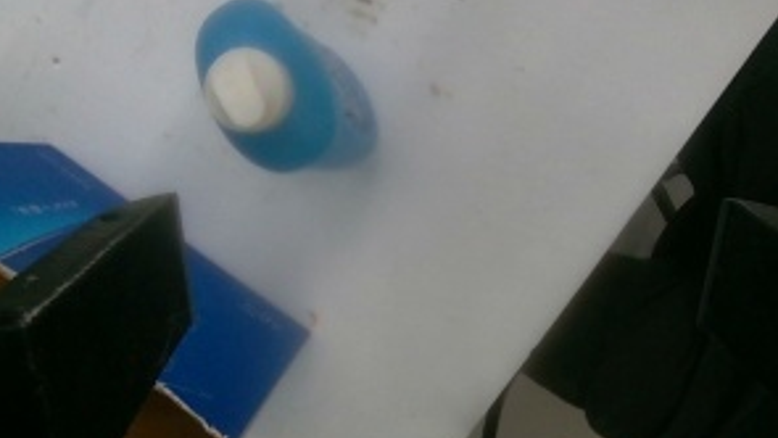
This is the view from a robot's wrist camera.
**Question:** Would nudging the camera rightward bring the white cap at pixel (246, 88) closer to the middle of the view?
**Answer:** no

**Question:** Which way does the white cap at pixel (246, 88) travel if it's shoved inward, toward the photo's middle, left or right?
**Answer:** right

